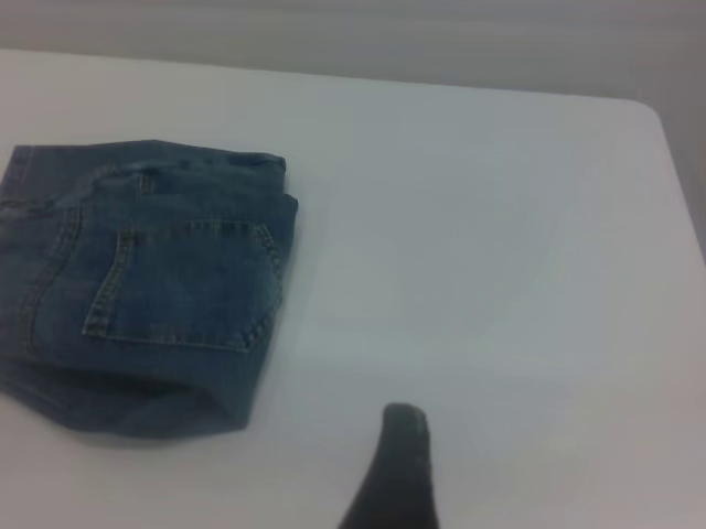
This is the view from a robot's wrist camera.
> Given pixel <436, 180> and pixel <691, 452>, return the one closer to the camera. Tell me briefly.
Pixel <691, 452> is nearer.
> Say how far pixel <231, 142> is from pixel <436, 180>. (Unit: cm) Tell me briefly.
Straight line: 21.1 centimeters.
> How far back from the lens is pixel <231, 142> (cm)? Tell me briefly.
The depth is 68.1 centimeters.
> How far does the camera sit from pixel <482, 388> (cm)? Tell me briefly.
Depth: 49.9 centimeters.
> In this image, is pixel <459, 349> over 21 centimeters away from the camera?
Yes.
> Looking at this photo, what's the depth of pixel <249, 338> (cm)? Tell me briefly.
I'd estimate 48.1 centimeters.
